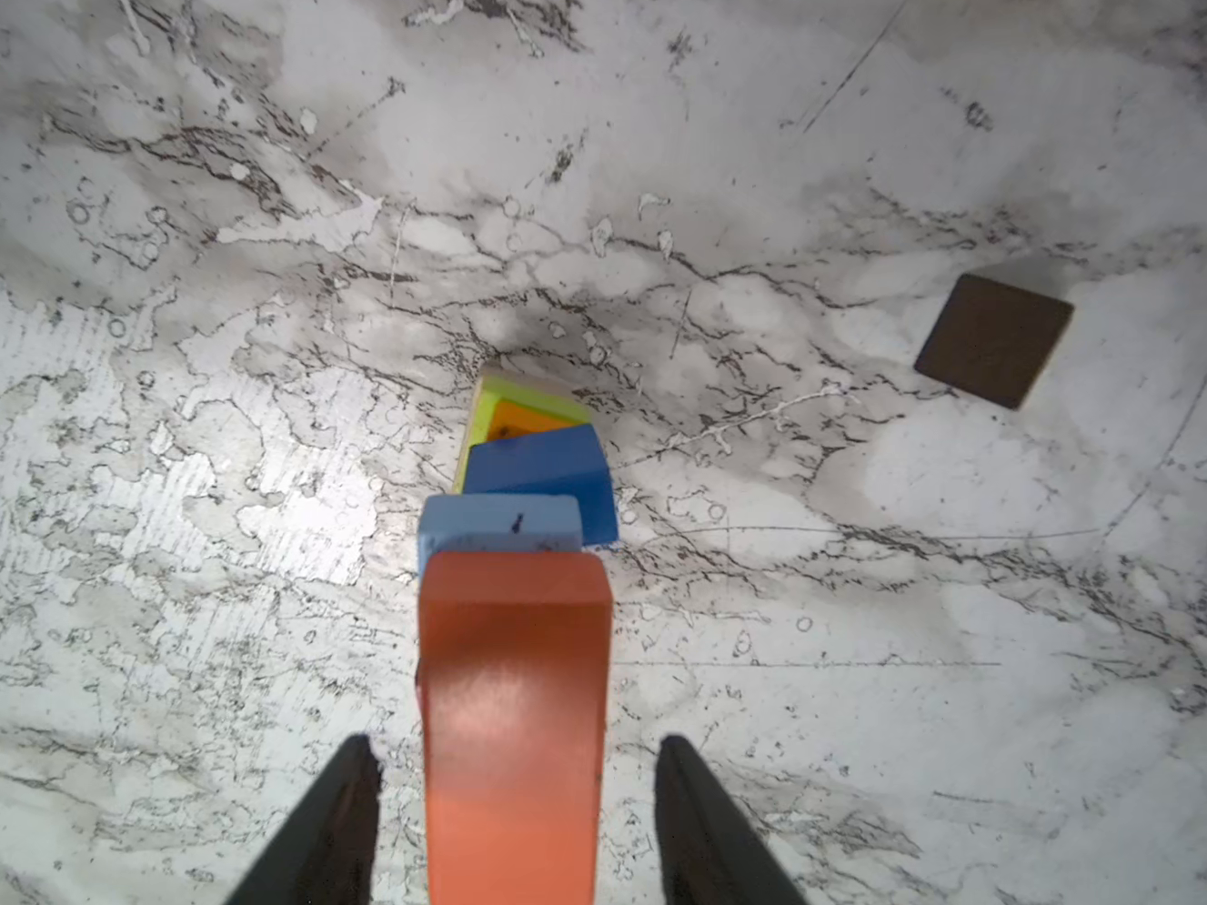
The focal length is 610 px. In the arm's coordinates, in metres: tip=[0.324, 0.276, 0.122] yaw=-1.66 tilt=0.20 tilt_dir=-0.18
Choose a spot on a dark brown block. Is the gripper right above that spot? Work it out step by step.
Dark brown block: pixel (996, 330)
Where the gripper would land: (512, 753)
Offset right in the image ≈ 0.141 m
Offset up in the image ≈ 0.052 m
Image right, in the arm's axes = (cos(yaw), sin(yaw)) = (cos(-1.66), sin(-1.66)) = (-0.089, -0.996)
Image up, in the arm's axes = (-sin(yaw), cos(yaw)) = (0.996, -0.089)
Move = offset right × image right + offset up × image up = 0.141 × (-0.089, -0.996) + 0.052 × (0.996, -0.089) = (0.039, -0.145) m
New position = tip + move = (0.324, 0.276) + (0.039, -0.145) = (0.363, 0.131) m
Length of the move = √(0.039² + (-0.145)²) = 0.150 m
Lined up (within 0.02 m)? 0.150 ≥ 0.02, so no
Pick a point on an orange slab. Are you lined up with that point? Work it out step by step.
Orange slab: pixel (511, 611)
Where the gripper would land: (512, 753)
Offset right in the image ≈ 0.000 m
Offset up in the image ≈ 0.024 m
Image right, in the arm's axes = (cos(yaw), sin(yaw)) = (cos(-1.66), sin(-1.66)) = (-0.089, -0.996)
Image up, in the arm's axes = (-sin(yaw), cos(yaw)) = (0.996, -0.089)
Move = offset right × image right + offset up × image up = 0.000 × (-0.089, -0.996) + 0.024 × (0.996, -0.089) = (0.024, -0.002) m
New position = tip + move = (0.324, 0.276) + (0.024, -0.002) = (0.348, 0.274) m
Length of the move = √(0.024² + (-0.002)²) = 0.024 m
Lined up (within 0.02 m)? 0.024 ≥ 0.02, so no
